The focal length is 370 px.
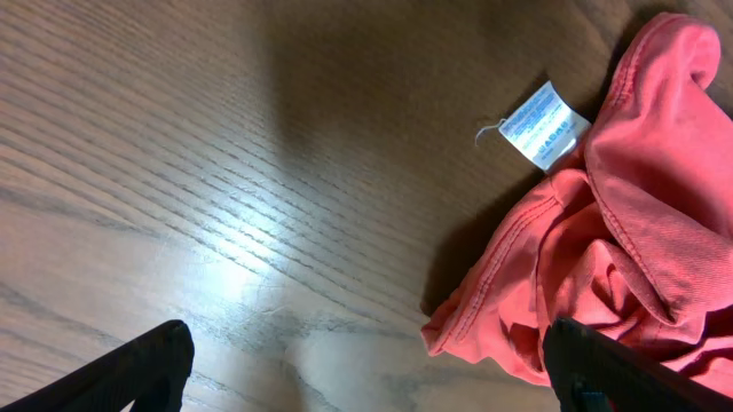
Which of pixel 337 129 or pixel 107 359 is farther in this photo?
pixel 337 129

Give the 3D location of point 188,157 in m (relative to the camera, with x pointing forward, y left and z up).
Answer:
(0.175, 0.086, 0.023)

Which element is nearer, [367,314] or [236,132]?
[236,132]

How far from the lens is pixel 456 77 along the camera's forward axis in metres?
0.178

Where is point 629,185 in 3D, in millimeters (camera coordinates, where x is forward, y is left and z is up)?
(182, -128, 10)

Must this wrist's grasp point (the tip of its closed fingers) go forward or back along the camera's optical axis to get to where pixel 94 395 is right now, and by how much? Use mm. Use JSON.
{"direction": "back", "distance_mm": 34}

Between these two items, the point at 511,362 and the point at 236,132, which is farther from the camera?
the point at 511,362

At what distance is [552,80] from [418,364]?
0.174m

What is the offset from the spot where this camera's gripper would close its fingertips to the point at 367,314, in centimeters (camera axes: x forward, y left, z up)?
(11.5, 0.1, -2.7)

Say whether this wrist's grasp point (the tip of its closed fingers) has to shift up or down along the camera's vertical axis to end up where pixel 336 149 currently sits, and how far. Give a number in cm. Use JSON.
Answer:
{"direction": "up", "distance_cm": 6.2}

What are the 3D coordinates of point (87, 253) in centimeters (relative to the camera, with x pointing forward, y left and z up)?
(18.3, 14.1, -2.3)

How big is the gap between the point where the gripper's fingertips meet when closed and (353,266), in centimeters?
10.6

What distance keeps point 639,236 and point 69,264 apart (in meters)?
0.281

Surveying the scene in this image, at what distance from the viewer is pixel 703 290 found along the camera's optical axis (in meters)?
0.172

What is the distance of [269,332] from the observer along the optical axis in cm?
20.7

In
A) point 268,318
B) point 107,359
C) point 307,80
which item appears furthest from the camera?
point 268,318

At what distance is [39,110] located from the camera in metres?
0.163

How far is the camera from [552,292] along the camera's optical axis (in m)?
0.197

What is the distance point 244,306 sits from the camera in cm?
20.1

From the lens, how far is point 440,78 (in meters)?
0.177

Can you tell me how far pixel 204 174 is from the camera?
0.585ft

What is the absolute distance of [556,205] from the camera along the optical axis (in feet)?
0.638

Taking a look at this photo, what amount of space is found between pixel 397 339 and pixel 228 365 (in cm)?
9.8

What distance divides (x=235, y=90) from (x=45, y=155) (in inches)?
3.62

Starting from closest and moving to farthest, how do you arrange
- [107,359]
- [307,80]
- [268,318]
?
[107,359] → [307,80] → [268,318]

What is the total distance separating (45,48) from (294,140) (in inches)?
4.34

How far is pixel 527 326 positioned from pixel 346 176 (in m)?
0.131
